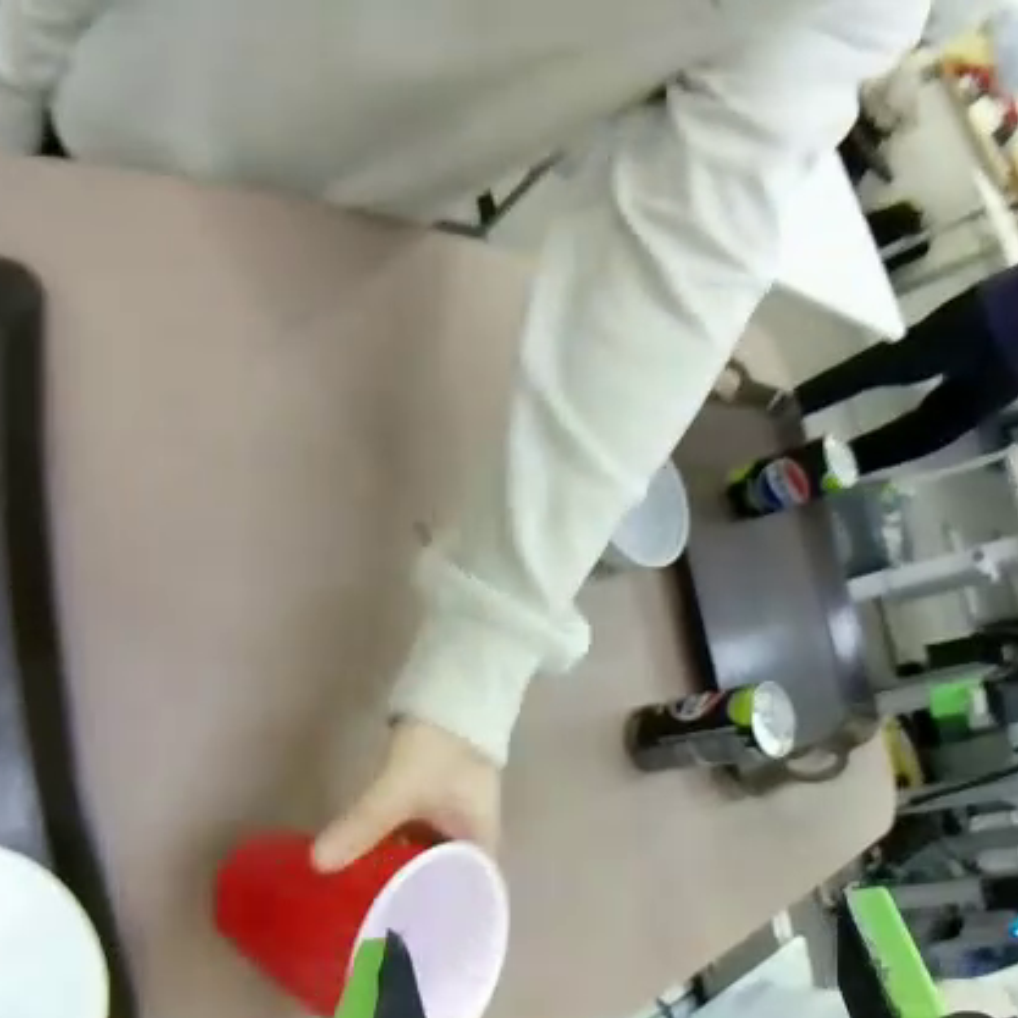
Which image half, right or left, should the arm drop a lid in so it shares a side with the red cup?
(1) right
(2) left
(2)
Which direction, right or left, would you tug the red cup to get it nearer the middle of the image?
(1) right
(2) left
(1)
